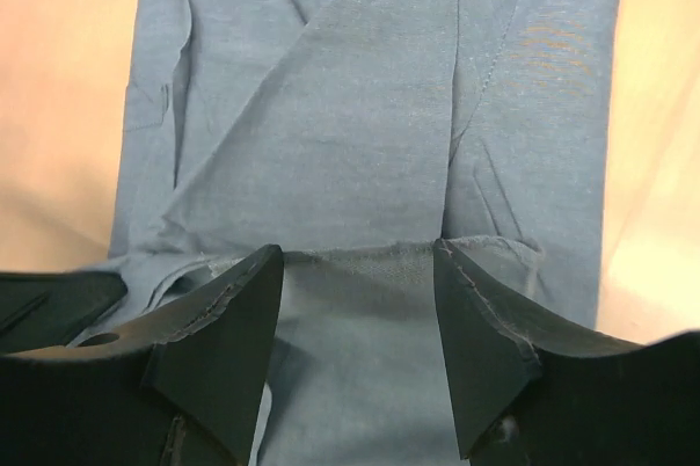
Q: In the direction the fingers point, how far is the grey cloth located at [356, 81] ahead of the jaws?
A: 12.3 cm
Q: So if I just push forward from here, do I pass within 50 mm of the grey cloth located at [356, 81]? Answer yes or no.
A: yes
